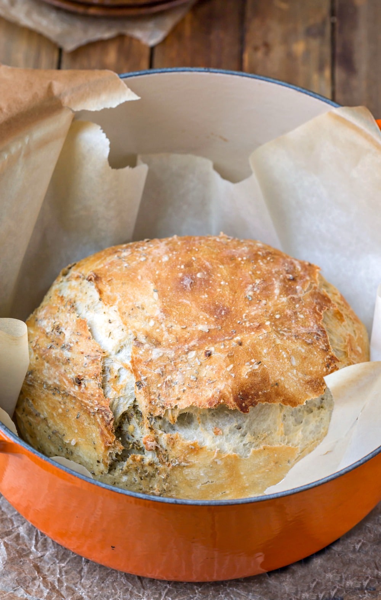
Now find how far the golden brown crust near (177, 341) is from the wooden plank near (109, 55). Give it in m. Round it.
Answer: About 0.37 m
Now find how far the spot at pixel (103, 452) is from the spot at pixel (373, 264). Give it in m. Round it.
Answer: About 0.24 m
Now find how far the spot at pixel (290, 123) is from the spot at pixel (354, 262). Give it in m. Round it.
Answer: About 0.11 m
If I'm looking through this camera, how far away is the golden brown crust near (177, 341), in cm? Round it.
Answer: About 62 cm
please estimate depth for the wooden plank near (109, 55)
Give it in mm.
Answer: About 885 mm
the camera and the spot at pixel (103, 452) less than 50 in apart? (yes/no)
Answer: Yes
